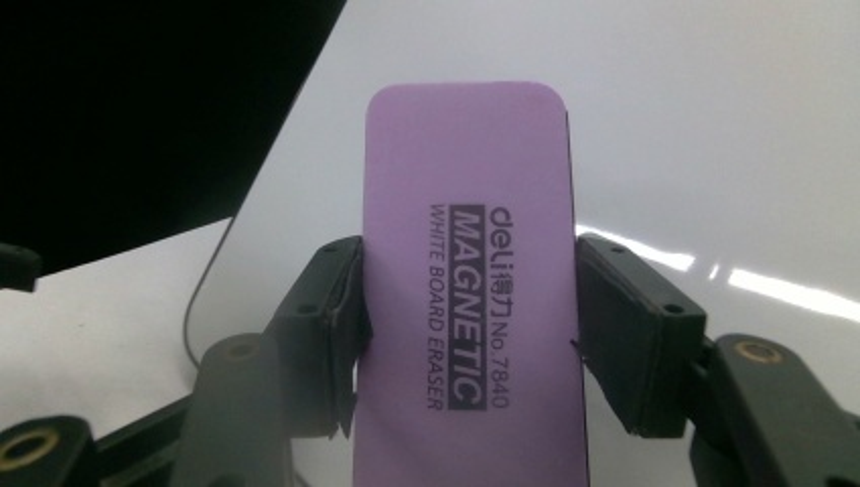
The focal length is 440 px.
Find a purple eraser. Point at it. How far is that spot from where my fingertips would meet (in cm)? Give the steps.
Where the fingertips would meet: pixel (464, 268), depth ≈ 11.2 cm
Purple eraser: pixel (469, 414), depth ≈ 8.9 cm
Ahead = object depth − fingertip depth = 8.9 − 11.2 = -2.3 cm
Right of the fingertips ≈ -0.1 cm
Down from the fingertips ≈ 2.8 cm
Straight-line distance = √(ahead² + right² + down²) = √((-2.3)² + (-0.1)² + 2.8²) = 3.6 cm
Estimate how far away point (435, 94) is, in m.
0.098
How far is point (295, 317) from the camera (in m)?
0.068
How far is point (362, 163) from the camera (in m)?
0.237
